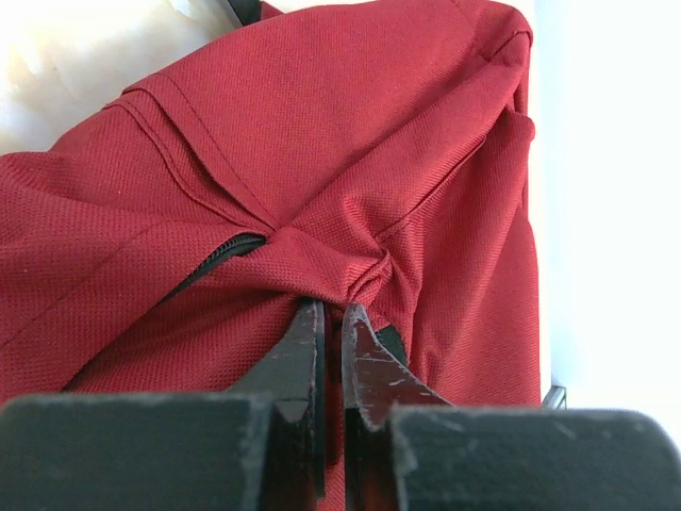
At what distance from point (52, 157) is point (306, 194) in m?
0.078

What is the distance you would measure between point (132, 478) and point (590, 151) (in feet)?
2.524

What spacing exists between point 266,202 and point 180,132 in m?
0.035

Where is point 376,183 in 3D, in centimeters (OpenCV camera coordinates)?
(1.2, -2.5, 16.1)

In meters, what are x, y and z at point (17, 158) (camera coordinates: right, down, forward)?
(-0.090, -0.027, 0.125)

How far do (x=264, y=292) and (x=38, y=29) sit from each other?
0.138m

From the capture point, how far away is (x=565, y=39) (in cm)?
66.1

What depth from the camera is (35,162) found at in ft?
0.417

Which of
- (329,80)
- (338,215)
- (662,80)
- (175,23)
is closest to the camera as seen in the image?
(338,215)

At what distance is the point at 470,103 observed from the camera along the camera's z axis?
0.649 feet

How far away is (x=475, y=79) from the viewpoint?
209mm

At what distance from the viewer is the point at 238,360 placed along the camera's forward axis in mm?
127

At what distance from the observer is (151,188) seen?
0.455 ft

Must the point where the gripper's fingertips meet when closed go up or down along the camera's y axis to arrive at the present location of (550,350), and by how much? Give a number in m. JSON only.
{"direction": "down", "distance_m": 0.143}

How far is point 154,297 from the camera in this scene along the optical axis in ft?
0.395

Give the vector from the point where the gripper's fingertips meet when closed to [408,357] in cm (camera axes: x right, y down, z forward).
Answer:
(2.7, 1.8, 2.1)

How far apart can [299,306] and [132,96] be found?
0.278ft

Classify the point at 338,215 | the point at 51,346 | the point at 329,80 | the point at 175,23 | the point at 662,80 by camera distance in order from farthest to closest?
the point at 662,80 > the point at 175,23 > the point at 329,80 > the point at 338,215 > the point at 51,346

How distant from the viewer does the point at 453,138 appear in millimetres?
185

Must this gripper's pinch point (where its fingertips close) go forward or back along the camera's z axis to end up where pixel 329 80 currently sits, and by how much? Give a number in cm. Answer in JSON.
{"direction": "forward", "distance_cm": 2.8}

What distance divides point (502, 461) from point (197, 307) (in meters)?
0.112

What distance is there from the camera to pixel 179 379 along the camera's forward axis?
4.88 inches

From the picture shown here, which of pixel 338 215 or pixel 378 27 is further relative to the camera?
pixel 378 27

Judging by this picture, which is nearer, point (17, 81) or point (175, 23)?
point (17, 81)

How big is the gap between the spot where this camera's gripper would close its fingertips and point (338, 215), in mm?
32

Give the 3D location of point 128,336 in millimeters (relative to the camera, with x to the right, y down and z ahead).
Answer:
(-59, 23, 127)
